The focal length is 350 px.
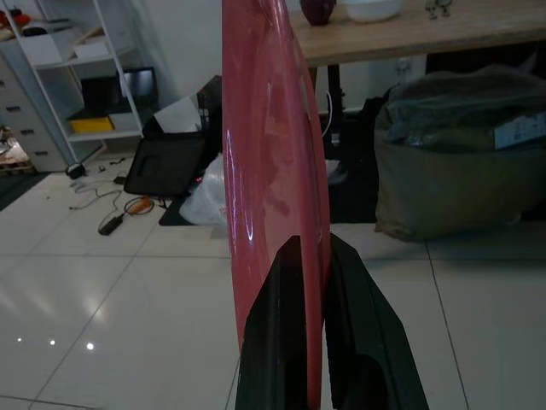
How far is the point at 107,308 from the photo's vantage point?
1.091 meters

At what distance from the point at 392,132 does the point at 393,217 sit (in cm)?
27.3

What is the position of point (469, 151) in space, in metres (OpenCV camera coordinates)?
(0.493, -0.121, 0.868)

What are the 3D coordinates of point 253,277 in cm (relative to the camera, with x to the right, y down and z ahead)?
(-1.1, 4.2, 19.0)

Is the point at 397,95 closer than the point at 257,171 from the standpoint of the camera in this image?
No

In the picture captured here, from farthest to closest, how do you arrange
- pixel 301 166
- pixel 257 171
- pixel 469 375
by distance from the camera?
pixel 469 375
pixel 257 171
pixel 301 166

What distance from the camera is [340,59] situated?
2.066 feet

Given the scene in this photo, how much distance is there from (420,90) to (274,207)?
1.031 m

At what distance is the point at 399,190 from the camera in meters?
1.022

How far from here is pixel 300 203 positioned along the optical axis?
7.0 cm

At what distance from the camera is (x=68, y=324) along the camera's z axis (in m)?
1.067

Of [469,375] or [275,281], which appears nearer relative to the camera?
[275,281]

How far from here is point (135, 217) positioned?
1.469 m

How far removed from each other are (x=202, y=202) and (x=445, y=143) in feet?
2.617

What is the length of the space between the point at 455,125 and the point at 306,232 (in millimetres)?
957

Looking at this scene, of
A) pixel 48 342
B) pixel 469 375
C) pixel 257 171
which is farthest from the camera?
pixel 48 342

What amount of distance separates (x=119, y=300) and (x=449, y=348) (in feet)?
3.150

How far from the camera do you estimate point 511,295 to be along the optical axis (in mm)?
907

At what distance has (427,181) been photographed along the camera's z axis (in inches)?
37.14

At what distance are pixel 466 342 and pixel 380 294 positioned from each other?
938 millimetres

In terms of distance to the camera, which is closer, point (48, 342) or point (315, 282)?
point (315, 282)

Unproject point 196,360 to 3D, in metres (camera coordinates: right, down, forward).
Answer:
(-0.202, 0.421, 0.901)

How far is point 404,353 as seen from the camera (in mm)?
66
